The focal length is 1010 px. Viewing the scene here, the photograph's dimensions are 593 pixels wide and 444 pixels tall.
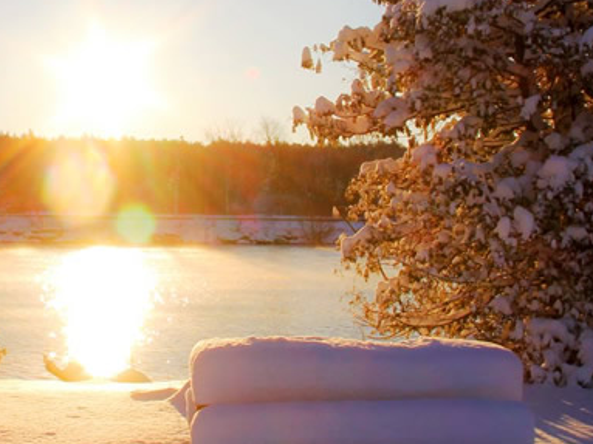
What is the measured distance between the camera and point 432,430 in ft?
21.2

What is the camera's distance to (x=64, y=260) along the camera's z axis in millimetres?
49757

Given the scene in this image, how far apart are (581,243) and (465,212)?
1.17 m

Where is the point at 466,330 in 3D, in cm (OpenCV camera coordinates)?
(193, 125, 1238)

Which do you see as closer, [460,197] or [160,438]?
[160,438]

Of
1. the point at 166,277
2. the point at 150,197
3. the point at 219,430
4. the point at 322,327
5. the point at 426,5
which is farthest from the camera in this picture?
the point at 150,197

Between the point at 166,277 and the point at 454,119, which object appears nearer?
the point at 454,119

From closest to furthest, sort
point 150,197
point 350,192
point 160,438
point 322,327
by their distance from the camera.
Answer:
1. point 160,438
2. point 350,192
3. point 322,327
4. point 150,197

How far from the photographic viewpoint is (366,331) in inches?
995

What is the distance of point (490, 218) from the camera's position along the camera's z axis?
434 inches

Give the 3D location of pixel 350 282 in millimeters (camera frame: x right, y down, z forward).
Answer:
(1988, 2322, 40313)

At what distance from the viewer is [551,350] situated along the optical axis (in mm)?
11341

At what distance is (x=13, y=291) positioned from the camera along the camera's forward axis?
33811mm

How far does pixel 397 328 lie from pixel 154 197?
6421cm

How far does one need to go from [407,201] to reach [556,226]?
1685mm

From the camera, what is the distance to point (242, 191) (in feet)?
247

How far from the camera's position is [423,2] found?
35.7 ft

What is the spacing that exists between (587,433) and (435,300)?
432cm

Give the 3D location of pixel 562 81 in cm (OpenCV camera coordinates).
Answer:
(284, -155, 1160)

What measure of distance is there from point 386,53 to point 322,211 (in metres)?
58.3

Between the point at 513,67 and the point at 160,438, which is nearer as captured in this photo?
the point at 160,438

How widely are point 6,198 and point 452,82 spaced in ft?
203

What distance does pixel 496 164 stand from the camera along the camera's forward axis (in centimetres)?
1131
